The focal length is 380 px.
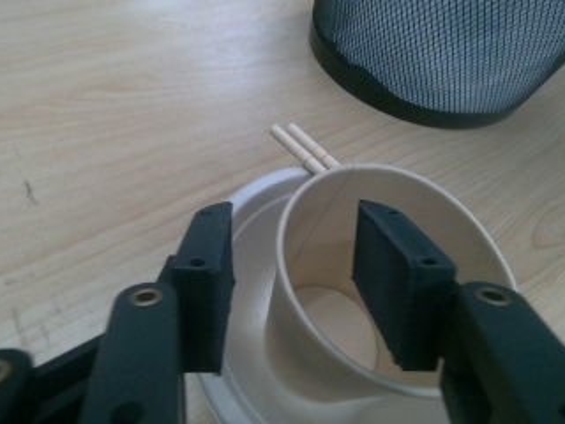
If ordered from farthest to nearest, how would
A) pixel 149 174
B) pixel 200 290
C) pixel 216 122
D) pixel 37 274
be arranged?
pixel 216 122, pixel 149 174, pixel 37 274, pixel 200 290

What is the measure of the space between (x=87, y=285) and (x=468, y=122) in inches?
10.77

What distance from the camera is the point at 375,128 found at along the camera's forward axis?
276mm

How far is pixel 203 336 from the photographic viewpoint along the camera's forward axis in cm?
7.5

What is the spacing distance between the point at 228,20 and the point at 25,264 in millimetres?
247

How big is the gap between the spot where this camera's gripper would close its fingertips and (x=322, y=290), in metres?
0.091

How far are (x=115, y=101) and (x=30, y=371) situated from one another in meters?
0.223

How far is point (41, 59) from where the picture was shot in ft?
0.823

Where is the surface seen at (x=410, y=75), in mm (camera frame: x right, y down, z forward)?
(86, -92, 265)

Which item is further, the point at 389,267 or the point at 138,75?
the point at 138,75

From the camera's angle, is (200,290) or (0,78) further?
(0,78)

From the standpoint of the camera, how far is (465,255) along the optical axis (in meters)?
0.130

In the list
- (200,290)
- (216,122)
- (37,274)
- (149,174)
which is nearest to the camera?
(200,290)

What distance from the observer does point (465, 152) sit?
28.0cm

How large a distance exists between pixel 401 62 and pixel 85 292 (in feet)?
0.778

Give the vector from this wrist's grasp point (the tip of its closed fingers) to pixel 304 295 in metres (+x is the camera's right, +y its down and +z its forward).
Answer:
(0.009, 0.035, 0.080)

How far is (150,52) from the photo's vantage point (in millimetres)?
277

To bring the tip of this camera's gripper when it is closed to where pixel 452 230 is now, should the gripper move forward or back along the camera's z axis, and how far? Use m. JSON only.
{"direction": "forward", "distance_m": 0.019}

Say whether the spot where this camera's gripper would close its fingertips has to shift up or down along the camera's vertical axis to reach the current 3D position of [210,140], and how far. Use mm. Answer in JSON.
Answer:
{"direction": "up", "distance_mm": 53}

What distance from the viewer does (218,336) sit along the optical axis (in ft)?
0.252

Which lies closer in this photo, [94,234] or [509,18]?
[94,234]

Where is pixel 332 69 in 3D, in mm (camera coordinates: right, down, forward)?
(38, -109, 296)

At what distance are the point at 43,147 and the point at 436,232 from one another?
0.693 feet

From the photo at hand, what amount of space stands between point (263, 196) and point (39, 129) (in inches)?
5.95

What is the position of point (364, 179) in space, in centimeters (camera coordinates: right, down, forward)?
(2.7, -1.1, 12.9)

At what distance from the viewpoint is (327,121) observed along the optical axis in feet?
0.889

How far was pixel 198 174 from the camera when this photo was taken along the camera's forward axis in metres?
0.224
